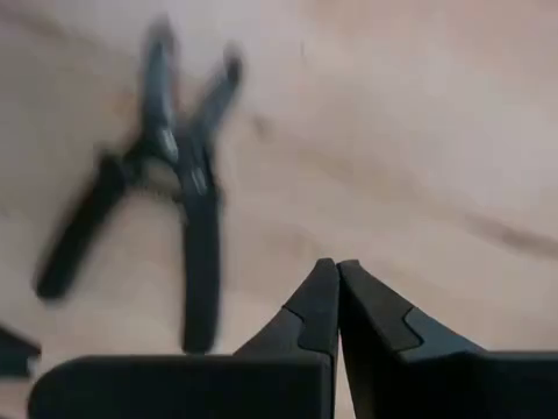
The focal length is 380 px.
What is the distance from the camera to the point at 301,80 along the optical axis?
17.1cm

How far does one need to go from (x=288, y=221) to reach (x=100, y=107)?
0.11 metres

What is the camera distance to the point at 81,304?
0.718 ft

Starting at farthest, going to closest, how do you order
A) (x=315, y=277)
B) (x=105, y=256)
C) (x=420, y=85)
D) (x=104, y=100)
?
1. (x=105, y=256)
2. (x=104, y=100)
3. (x=420, y=85)
4. (x=315, y=277)

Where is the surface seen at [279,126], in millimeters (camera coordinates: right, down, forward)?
(1, -39, 178)

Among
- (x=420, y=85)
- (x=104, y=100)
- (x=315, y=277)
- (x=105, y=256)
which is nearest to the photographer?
(x=315, y=277)

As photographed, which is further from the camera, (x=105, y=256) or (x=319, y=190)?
(x=105, y=256)

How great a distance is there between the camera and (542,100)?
0.16 m

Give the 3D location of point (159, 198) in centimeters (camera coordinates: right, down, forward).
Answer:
(-6.0, -0.6, 19.6)

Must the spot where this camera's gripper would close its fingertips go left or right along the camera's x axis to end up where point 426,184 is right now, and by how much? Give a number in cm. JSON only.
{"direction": "right", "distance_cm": 5.2}

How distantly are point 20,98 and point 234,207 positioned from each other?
0.12m

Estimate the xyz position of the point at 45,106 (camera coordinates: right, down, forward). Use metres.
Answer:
(-0.113, -0.050, 0.191)

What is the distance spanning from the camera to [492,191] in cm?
17.2

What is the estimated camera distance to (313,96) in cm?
17.2

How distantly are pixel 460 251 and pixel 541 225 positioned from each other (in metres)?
0.04

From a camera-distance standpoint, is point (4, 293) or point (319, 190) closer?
point (319, 190)

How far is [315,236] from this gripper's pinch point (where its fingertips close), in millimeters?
82

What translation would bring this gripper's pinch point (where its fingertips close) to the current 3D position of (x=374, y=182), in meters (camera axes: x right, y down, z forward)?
(0.028, -0.032, 0.070)

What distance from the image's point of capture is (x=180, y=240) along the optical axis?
0.20m

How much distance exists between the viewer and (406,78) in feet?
0.54

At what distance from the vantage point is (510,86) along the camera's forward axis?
0.523 ft

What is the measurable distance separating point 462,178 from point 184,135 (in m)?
0.13

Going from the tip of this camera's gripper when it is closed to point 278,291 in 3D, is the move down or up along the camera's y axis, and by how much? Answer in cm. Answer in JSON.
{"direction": "down", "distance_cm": 2.5}

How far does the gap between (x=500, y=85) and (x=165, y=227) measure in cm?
17.3

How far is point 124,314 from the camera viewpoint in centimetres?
21.7

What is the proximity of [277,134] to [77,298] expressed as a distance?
0.479 ft

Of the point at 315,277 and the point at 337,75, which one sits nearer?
the point at 315,277
